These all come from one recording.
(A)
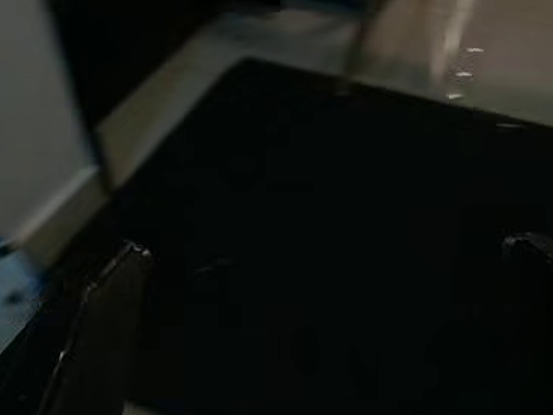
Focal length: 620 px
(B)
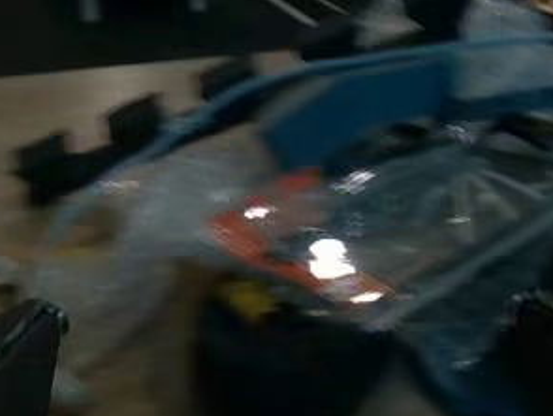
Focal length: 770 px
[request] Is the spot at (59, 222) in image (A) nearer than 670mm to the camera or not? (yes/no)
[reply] No
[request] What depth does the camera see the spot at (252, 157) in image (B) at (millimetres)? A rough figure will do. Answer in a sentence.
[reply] The depth is 372mm.
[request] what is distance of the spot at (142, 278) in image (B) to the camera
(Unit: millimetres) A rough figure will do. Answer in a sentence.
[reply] The camera is 318mm from the spot at (142, 278) in image (B).
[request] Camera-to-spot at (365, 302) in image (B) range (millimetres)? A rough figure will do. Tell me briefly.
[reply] About 260mm.
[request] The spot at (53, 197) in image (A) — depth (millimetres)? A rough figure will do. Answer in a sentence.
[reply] I'd estimate 1065mm.
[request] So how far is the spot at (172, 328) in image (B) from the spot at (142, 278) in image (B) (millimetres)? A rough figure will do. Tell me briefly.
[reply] Looks like 38mm.
